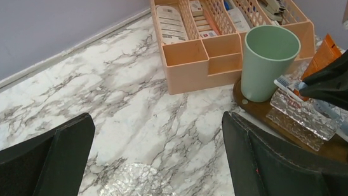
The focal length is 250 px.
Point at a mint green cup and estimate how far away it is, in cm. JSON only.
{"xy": [268, 67], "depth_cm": 38.8}
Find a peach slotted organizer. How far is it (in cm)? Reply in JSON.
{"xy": [218, 7], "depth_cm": 61.4}
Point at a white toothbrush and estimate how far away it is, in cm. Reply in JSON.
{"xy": [283, 85], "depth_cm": 38.6}
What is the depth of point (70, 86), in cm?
56.8
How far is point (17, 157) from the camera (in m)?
0.080
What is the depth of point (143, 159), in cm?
44.8
